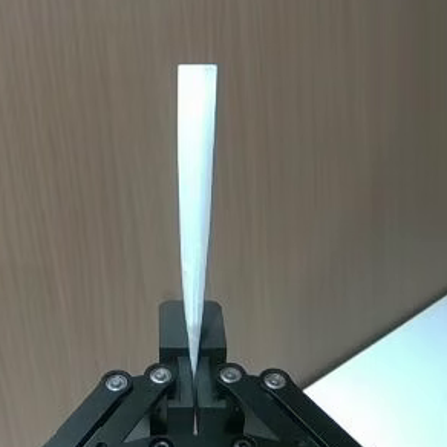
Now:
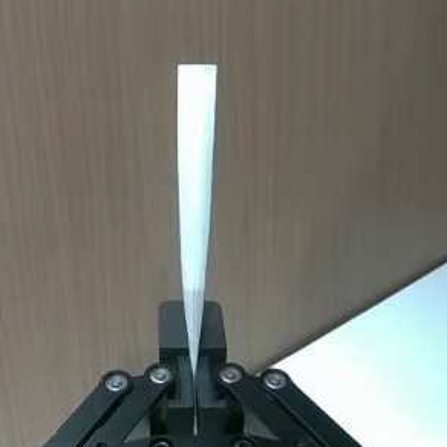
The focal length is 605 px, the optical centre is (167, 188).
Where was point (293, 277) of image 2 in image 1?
[291, 317]
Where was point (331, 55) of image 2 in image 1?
[318, 101]
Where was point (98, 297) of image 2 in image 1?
[99, 348]
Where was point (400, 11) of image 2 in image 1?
[383, 54]
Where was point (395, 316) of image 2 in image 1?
[396, 350]
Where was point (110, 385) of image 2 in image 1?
on the gripper
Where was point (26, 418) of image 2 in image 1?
out of view
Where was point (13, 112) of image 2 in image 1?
[11, 177]
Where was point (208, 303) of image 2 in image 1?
on the gripper
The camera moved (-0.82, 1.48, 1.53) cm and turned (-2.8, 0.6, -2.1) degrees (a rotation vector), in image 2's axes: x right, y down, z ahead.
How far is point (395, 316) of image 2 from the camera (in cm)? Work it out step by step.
Match in image 1: (396, 350)
Lens distortion: small
With the camera's turn undone = (396, 350) rotated by (2.8, -0.6, 2.1) degrees = (381, 326)
Shift in x = 381 - 395 = -14 px
Pixels from centre = 381 - 167 = 214 px
Depth = (focal length * move right - pixels from centre * move ahead) / shift = (605 * (-0.82) - 214 * 1.53) / (-14) = (-496.1 - 327.42) / (-14) = -823.52 / (-14) = 58.8 cm
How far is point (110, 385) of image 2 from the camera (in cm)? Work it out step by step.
Match in image 1: it moves with the camera, so can't triangulate
Depth by eye ~ 15.5 cm
